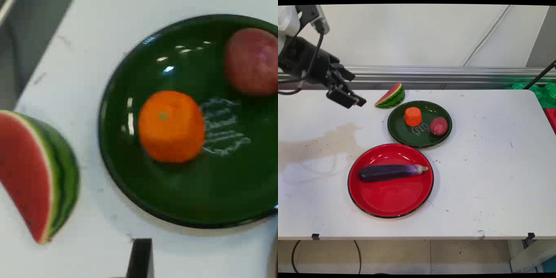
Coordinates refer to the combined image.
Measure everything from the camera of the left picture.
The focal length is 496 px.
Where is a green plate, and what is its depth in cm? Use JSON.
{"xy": [235, 189], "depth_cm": 46.7}
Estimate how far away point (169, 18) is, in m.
0.558
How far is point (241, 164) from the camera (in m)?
0.476
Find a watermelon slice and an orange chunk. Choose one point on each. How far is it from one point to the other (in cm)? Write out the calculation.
Watermelon slice: at (29, 174), depth ≈ 47.1 cm
Orange chunk: at (171, 125), depth ≈ 45.1 cm
Difference across the image ≈ 14.1 cm
Depth difference = 47.1 − 45.1 = 2.0 cm
Straight-line distance = √(difference across the image² + depth difference²) = √(14.1² + 2.0²) = 14.2 cm
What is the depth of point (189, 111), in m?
0.456
